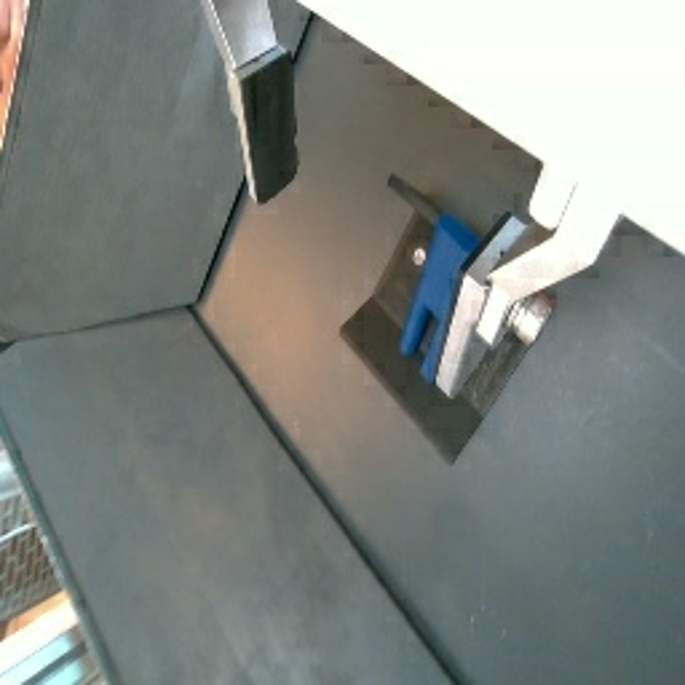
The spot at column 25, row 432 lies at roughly 428 mm from the camera.
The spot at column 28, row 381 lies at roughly 452 mm from the camera.
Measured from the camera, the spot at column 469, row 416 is 323 mm away.
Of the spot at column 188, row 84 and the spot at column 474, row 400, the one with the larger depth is the spot at column 188, row 84.
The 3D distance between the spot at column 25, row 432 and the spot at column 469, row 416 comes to 438 mm.
